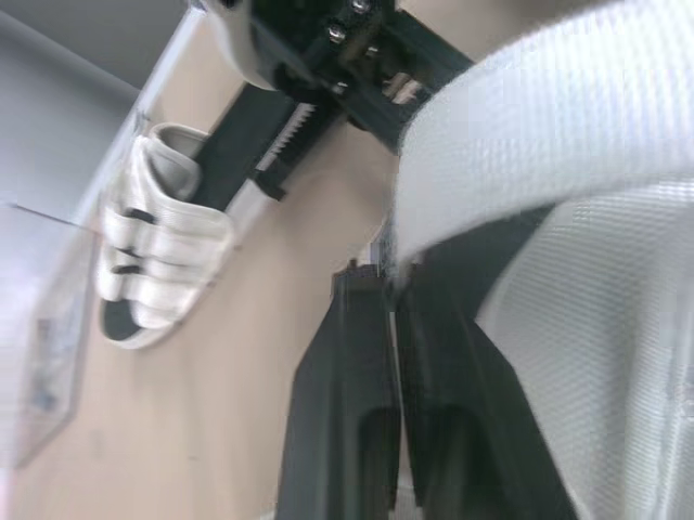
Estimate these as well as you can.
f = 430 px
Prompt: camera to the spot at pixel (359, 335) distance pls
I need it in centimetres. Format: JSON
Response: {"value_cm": 6.5}

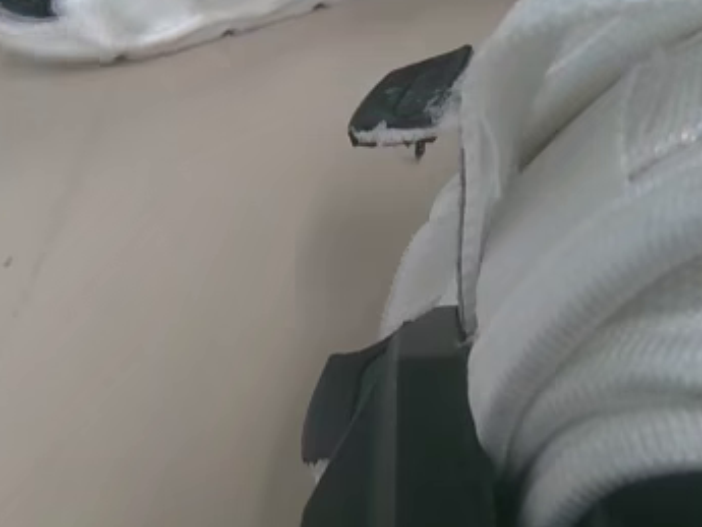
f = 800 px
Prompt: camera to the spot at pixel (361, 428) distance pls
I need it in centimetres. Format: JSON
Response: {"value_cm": 6.6}

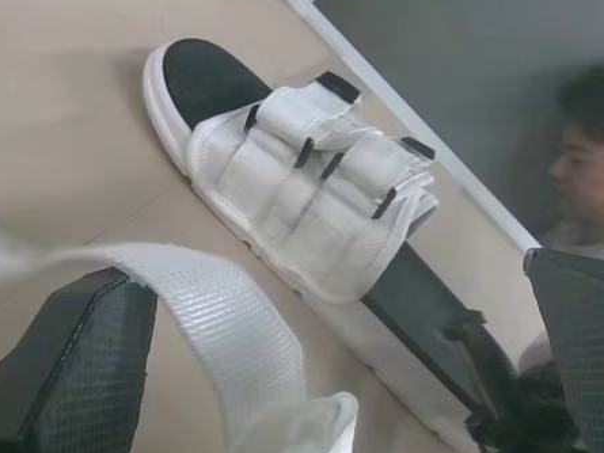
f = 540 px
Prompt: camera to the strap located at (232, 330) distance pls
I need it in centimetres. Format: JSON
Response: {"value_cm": 10.1}

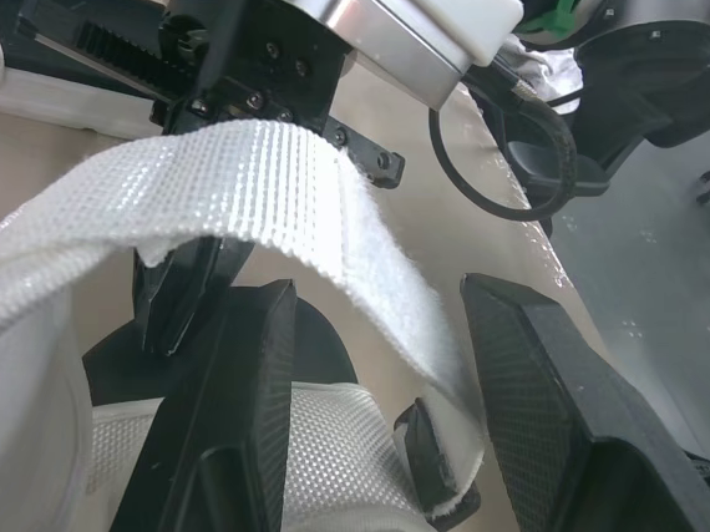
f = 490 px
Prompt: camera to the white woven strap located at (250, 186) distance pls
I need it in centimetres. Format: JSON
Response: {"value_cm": 6.4}

